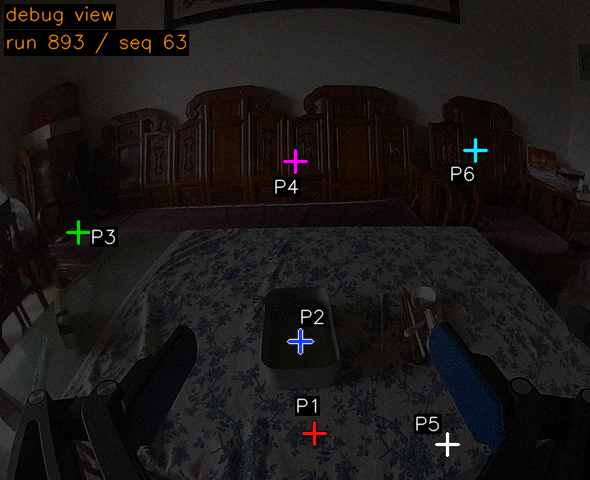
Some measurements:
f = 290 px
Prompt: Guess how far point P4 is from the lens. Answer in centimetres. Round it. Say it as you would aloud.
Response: One hundred fifty-four centimetres.

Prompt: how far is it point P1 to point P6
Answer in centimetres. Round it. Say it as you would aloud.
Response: One hundred sixty-nine centimetres.

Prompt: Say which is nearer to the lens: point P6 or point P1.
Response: Point P1.

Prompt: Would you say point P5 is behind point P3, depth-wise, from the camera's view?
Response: No.

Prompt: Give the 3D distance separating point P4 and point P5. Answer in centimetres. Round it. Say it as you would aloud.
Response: One hundred forty-six centimetres.

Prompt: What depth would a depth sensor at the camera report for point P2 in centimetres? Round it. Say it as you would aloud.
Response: Fifty-one centimetres.

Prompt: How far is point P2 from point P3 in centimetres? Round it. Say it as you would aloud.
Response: One hundred fifty-five centimetres.

